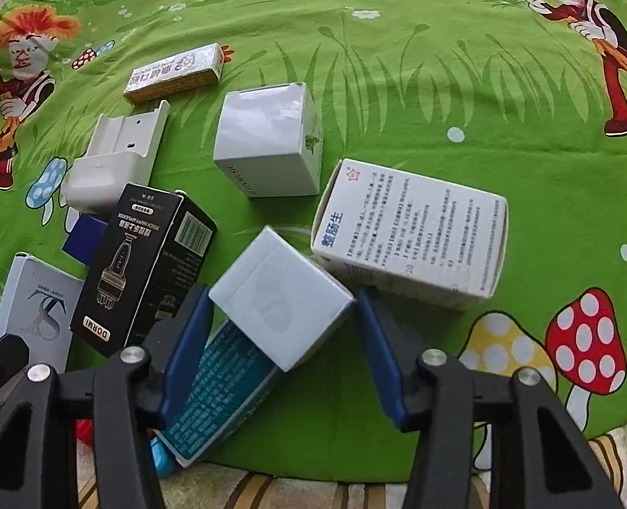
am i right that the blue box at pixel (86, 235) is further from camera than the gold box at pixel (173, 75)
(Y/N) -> N
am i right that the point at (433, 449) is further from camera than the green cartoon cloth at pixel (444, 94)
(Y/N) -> N
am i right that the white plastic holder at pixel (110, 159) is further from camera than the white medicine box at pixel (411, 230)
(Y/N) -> Y
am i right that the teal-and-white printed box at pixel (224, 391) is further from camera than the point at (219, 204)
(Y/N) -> N
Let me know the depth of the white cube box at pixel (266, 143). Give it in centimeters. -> 13 centimeters, roughly.
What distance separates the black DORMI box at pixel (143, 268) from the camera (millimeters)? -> The depth is 131 millimeters.
